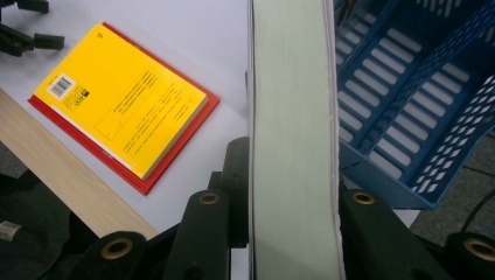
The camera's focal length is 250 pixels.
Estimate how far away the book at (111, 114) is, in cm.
36.8
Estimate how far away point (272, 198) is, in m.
0.07
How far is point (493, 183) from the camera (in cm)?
97.0
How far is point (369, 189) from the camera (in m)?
0.34
